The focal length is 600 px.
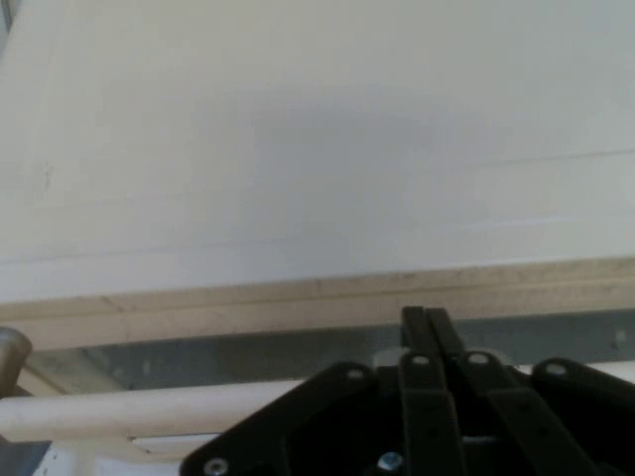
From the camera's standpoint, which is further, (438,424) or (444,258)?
(444,258)

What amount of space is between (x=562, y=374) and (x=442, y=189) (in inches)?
6.43

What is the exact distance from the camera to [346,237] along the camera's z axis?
0.914 ft

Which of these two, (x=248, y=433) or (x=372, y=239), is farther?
(x=372, y=239)

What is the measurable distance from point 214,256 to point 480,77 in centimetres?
16.9

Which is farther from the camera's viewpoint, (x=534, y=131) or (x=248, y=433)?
(x=534, y=131)

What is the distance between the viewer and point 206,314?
0.29 metres

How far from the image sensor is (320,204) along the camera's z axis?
28.9cm

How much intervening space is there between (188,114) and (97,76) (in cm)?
6.5

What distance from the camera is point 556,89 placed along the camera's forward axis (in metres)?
0.31

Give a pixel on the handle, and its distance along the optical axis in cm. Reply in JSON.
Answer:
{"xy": [150, 409], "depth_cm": 26.5}

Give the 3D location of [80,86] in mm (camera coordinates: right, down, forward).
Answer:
(-135, -86, 345)

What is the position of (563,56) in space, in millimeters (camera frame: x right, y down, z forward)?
(131, -97, 323)

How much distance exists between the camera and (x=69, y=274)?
0.932ft

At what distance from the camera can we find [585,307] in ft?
0.97

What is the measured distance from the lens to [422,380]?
124 millimetres

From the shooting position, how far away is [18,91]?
34.7 cm

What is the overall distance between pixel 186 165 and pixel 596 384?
0.759 feet
